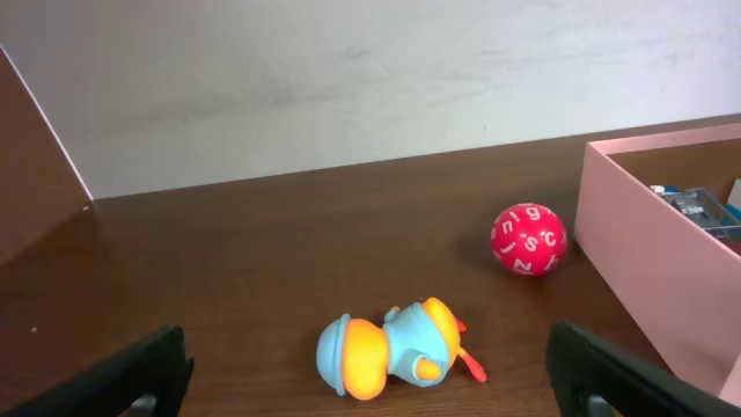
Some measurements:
- Estimate the left/right move needed to align the gripper with the red numbered ball. Report lengths in inches.
- 5.2 inches to the right
- How much more must the gripper move forward for its fingers to be level with the red numbered ball? Report lengths in inches.
- 8.0 inches
